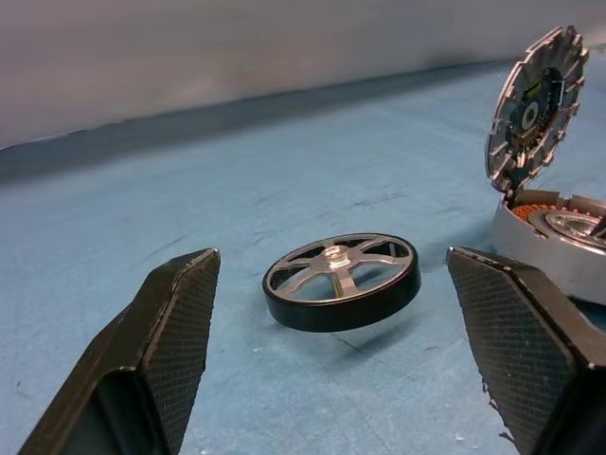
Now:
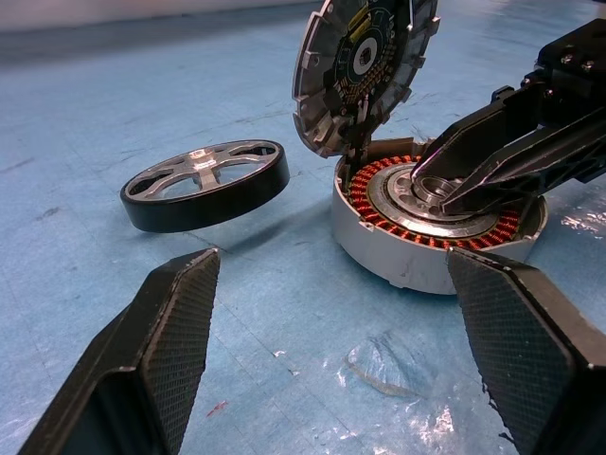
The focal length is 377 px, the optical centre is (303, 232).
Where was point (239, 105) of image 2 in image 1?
[357, 186]
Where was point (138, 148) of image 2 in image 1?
[269, 229]
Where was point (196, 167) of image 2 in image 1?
[332, 266]
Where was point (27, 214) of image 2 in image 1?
hidden
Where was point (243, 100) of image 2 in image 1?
[361, 181]
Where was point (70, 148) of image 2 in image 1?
[212, 227]
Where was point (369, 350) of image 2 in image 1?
out of view
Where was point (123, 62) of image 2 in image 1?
[251, 140]
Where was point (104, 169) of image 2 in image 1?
[241, 250]
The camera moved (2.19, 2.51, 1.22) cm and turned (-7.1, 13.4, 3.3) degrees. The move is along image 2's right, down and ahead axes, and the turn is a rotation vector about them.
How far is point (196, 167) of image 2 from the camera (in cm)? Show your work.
In image 1: (332, 266)
Lens distortion: small
Without the rotation = (332, 266) rotated by (7.1, -13.4, -3.3) degrees = (244, 220)
Shift in y = 220 - 167 = 53 px
Pixels from centre = 220 - 232 = -12 px
Depth = (focal length * move down - pixels from centre * move ahead) / shift = (377 * 2.51 - (-12) * 1.22) / 53 = (946.27 - (-14.64)) / 53 = 960.91 / 53 = 18.1 cm
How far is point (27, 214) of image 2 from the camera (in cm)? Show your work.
In image 1: hidden, so can't triangulate
Depth by eye: about 19.7 cm
